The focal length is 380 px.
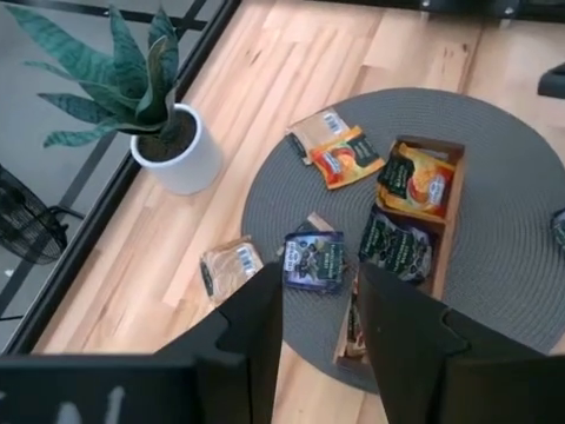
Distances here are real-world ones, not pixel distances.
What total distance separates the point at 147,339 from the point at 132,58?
0.306 metres

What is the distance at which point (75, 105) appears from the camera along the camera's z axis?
0.382m

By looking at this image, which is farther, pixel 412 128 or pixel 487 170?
pixel 412 128

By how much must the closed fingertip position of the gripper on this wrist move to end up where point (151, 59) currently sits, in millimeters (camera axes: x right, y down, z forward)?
(-115, -141, 193)

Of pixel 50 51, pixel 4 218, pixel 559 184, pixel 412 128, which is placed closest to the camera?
pixel 50 51

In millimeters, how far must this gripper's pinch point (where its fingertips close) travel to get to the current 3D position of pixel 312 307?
314

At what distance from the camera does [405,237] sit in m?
0.374

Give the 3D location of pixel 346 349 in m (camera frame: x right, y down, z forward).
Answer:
(0.057, 0.122, 0.337)

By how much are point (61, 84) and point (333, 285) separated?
2185 mm

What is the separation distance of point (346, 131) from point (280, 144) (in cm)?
8.8

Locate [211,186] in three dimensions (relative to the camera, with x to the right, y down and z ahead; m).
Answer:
(-0.094, -0.034, 0.509)

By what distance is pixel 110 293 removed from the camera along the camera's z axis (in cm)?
47.6

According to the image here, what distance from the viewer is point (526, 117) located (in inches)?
17.69

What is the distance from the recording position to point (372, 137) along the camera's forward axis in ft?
1.585

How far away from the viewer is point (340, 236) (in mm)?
419

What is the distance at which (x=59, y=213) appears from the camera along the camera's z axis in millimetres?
1628

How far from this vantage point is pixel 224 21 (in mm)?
633

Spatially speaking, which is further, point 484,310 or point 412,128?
point 412,128

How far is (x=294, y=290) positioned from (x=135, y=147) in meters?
0.256

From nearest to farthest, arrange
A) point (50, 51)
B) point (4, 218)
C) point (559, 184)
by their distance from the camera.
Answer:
point (50, 51) → point (559, 184) → point (4, 218)

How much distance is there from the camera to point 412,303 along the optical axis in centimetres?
7.7

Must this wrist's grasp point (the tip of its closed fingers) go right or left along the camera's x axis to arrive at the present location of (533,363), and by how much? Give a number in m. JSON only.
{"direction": "right", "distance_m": 0.017}

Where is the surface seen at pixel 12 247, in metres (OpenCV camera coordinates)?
(-0.967, 0.128, 1.362)

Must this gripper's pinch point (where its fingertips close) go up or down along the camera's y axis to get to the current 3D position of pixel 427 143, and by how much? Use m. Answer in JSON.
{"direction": "up", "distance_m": 0.090}

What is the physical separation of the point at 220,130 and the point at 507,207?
37.7cm

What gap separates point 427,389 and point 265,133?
19.03 inches
